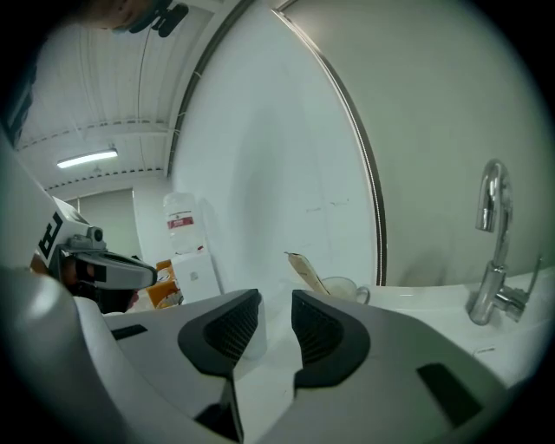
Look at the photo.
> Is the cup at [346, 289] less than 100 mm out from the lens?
No
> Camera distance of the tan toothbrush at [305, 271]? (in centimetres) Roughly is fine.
19 cm
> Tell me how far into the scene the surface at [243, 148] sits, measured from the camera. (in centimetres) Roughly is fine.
50 cm
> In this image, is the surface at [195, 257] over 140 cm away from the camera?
No
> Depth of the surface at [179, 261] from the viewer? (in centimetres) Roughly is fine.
78 cm
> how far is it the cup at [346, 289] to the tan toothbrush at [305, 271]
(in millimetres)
107 mm
